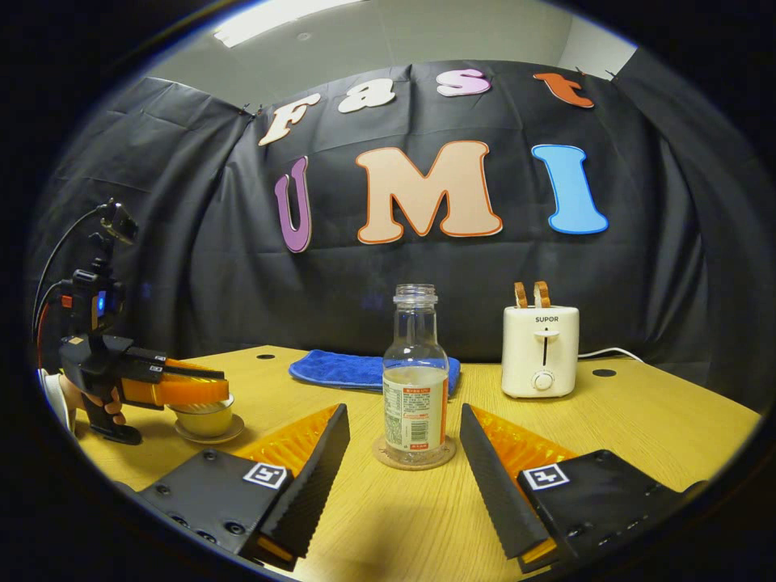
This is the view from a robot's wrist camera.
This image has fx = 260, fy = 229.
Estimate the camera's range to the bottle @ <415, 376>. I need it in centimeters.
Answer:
20.3 cm.
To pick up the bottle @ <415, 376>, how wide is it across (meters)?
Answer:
0.055 m.
